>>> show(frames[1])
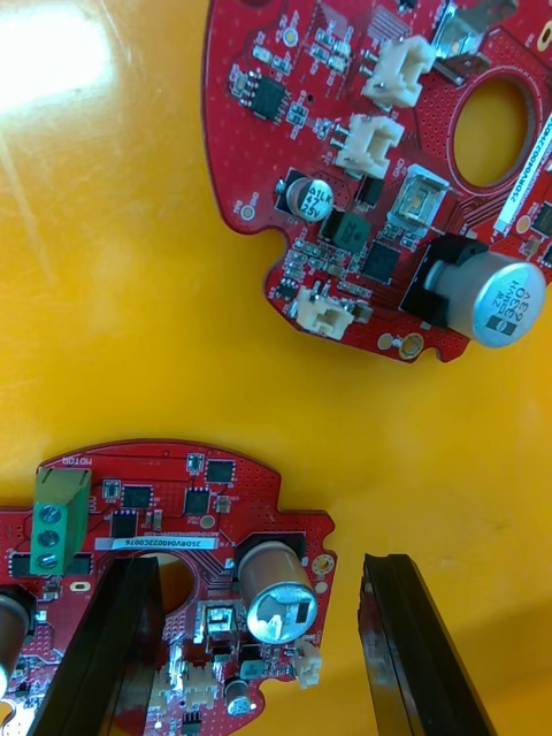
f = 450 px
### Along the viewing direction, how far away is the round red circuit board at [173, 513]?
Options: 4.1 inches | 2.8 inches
4.1 inches

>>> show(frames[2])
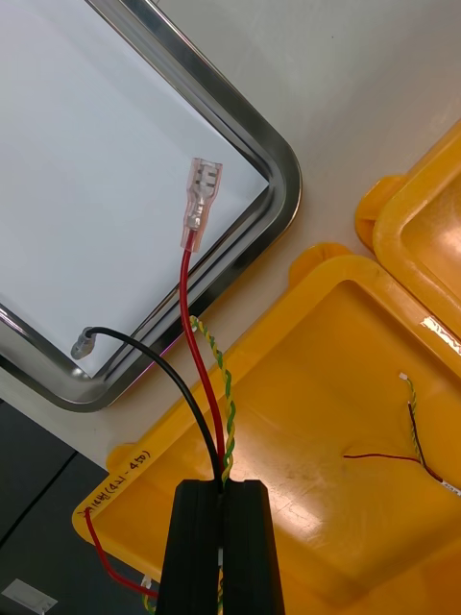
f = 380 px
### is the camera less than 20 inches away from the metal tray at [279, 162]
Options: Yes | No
Yes

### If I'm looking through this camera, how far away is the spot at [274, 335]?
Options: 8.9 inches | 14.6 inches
8.9 inches

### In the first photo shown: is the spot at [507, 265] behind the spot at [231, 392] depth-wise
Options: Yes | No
No

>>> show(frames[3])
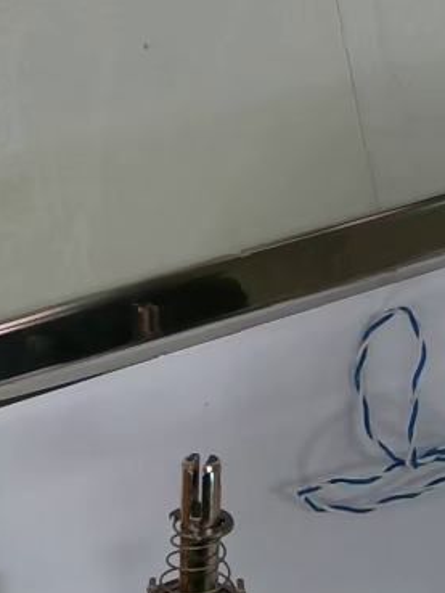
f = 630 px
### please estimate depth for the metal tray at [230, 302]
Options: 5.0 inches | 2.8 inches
5.0 inches

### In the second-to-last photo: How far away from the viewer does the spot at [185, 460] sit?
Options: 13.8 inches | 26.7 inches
13.8 inches

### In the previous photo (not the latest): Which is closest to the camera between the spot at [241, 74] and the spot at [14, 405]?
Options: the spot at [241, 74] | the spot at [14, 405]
the spot at [241, 74]

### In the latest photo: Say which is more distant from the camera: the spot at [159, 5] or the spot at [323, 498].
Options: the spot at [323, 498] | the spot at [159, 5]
the spot at [323, 498]

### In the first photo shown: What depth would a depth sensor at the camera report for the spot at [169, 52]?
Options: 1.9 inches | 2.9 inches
2.9 inches

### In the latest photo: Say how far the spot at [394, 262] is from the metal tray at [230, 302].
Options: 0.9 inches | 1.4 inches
1.4 inches

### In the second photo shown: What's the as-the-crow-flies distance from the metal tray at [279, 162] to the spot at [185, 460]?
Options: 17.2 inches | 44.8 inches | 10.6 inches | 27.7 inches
10.6 inches

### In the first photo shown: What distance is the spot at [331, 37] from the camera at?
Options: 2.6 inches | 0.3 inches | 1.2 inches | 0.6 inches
2.6 inches

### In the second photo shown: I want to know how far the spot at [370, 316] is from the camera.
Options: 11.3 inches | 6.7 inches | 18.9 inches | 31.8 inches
11.3 inches

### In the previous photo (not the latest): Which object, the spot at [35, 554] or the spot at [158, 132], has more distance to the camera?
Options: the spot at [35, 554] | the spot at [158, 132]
the spot at [35, 554]

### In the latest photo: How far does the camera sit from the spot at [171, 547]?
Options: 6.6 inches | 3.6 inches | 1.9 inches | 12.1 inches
6.6 inches

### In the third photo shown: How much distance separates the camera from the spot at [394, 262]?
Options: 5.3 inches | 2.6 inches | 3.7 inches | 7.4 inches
5.3 inches

